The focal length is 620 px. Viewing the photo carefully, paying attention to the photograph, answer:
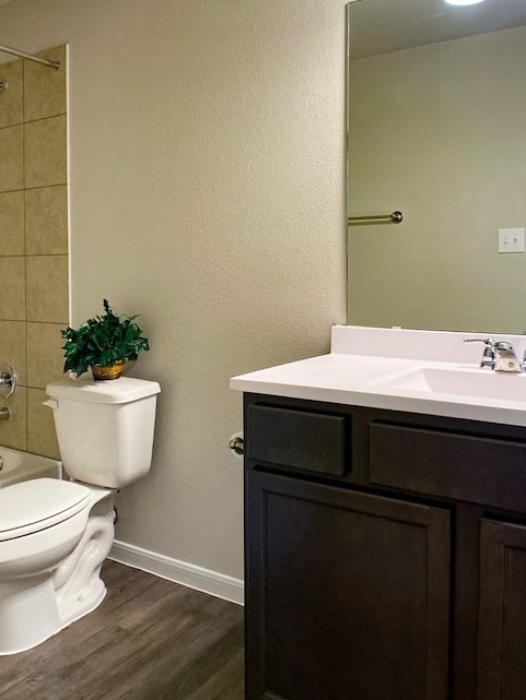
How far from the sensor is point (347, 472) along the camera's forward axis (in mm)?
1294

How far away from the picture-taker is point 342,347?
72.6 inches

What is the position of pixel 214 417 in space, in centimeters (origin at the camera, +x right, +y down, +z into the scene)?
(-17, 24, 215)

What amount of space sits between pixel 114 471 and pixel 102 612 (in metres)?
0.47

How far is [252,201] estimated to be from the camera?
6.57 ft

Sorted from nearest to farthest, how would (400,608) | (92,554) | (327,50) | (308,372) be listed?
1. (400,608)
2. (308,372)
3. (327,50)
4. (92,554)

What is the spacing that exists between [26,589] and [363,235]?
4.83 ft

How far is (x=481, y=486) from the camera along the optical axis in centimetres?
114

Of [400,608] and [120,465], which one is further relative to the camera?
[120,465]

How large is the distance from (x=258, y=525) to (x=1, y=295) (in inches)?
74.4

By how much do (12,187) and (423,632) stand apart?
2386 millimetres

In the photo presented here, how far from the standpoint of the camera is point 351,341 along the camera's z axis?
1.83 metres

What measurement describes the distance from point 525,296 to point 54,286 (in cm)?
184

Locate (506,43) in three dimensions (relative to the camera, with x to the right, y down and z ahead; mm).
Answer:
(630, -794, 1598)

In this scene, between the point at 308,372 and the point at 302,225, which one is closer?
the point at 308,372

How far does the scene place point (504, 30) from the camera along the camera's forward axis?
5.24 ft

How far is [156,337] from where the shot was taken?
7.47 feet

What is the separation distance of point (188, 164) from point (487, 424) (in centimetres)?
144

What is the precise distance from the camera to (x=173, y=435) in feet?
7.43

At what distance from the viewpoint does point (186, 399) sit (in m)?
2.22

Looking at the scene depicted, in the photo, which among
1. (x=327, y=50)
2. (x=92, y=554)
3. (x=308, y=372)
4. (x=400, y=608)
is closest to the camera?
(x=400, y=608)

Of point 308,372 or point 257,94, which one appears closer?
point 308,372

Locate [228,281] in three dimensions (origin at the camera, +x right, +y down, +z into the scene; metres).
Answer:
(-0.12, -0.23, 2.07)
